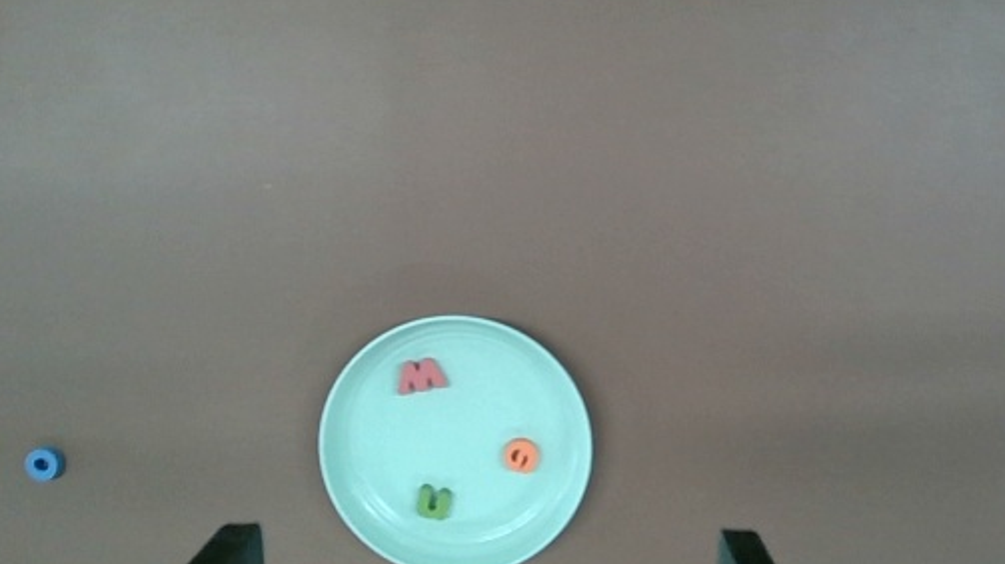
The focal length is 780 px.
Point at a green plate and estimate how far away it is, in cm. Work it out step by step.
Location: (384, 473)
Endpoints: (318, 447), (592, 447)
Size in pixels = 592 - 318 = 274 px
Physical size ≈ 20.0 cm
Depth = focal length * physical size / size in pixels = 780 * 20.0 / 274 = 56.9 cm
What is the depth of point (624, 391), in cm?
57.9
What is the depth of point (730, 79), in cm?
55.3
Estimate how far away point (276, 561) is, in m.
0.600
